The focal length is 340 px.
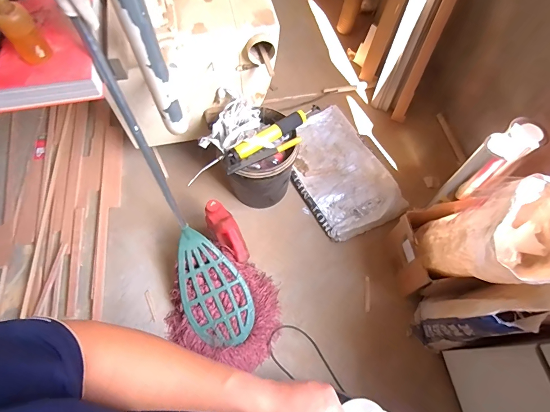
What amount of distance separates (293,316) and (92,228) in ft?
3.380

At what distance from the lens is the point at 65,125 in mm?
1809

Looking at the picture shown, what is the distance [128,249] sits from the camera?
5.274 ft

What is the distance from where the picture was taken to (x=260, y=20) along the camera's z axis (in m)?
1.181

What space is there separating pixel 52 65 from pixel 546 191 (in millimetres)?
1417

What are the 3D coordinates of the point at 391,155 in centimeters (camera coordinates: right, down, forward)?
(66.4, -28.6, 189.5)

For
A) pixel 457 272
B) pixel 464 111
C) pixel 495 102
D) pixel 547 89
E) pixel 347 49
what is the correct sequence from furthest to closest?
pixel 347 49 > pixel 464 111 > pixel 495 102 > pixel 547 89 > pixel 457 272

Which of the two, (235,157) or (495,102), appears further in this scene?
(495,102)

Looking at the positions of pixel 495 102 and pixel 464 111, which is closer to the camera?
pixel 495 102

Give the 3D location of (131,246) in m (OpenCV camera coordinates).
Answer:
(-0.682, 0.192, 1.617)

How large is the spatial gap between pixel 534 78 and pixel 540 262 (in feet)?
2.517

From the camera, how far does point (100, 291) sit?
4.927ft

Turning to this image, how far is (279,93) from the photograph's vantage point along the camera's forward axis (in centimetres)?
203.6

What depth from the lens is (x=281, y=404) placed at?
37.0cm

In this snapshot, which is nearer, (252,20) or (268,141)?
(252,20)

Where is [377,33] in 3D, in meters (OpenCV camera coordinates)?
(0.586, -0.983, 1.889)

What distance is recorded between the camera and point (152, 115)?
1.437 meters

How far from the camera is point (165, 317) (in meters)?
1.455

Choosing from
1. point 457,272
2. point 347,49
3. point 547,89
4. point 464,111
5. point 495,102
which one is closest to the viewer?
point 457,272

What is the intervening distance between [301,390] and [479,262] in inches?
34.47

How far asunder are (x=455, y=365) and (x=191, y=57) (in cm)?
157.0

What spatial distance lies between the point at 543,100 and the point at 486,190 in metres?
0.427

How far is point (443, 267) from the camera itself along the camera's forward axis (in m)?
1.197
